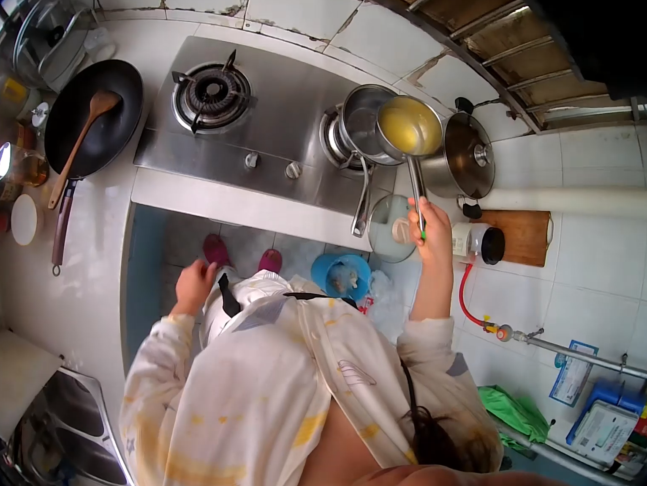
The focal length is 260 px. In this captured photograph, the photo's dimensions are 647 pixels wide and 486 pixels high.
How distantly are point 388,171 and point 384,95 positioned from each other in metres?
0.24

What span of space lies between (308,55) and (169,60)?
0.39 metres

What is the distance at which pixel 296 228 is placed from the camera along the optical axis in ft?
2.09

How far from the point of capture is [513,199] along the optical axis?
656mm

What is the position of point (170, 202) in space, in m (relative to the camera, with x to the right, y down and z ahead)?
(-0.356, -0.095, 0.523)

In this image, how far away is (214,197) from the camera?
0.56 m

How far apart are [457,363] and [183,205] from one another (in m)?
0.64

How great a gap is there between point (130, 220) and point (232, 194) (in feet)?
0.91

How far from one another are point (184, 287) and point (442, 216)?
50.7 cm

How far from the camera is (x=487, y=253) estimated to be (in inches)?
26.55

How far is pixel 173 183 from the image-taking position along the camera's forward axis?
20.53 inches

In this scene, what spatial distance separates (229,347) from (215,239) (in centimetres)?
108.4

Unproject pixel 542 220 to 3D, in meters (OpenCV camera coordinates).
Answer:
(0.697, -0.070, 0.605)

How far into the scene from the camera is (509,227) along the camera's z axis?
71.2 centimetres

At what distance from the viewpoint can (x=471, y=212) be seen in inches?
26.63

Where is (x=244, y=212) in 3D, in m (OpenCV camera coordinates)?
(-0.187, -0.073, 0.591)

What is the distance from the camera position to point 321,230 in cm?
66.7

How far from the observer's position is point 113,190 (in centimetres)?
46.5
